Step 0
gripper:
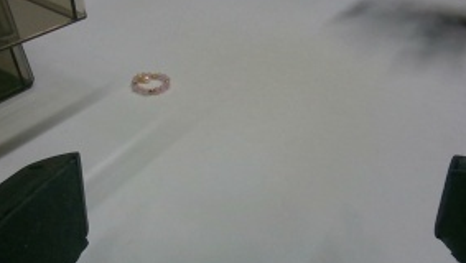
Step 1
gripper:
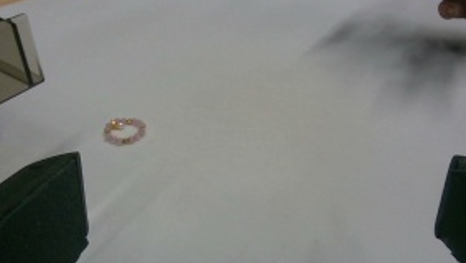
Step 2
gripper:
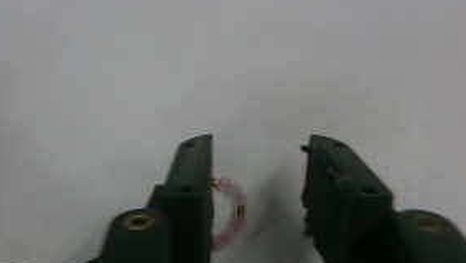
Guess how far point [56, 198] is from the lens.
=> The depth is 13.0 centimetres.
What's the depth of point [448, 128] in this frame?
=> Point [448, 128] sits about 12.8 centimetres away.
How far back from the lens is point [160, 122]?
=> The camera is 14.3 centimetres from point [160, 122].
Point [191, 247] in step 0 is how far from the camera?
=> It's roughly 15.7 centimetres from the lens.
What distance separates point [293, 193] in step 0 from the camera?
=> Around 18.7 centimetres.
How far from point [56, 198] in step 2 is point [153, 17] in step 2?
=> Somewhere around 9.5 centimetres.
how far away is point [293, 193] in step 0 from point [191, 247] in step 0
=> 6.2 centimetres or so.
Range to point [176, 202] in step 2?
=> It's about 7.4 centimetres away.
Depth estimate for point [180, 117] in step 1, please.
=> The camera is 26.0 centimetres from point [180, 117] in step 1.
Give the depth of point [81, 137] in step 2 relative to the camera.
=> Looks like 14.3 centimetres.
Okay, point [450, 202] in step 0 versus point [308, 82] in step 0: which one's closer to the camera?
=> Point [450, 202] in step 0 is closer.
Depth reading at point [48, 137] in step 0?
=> The depth is 21.0 centimetres.
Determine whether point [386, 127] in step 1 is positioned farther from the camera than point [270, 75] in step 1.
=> no
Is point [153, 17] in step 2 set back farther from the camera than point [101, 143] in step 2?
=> yes
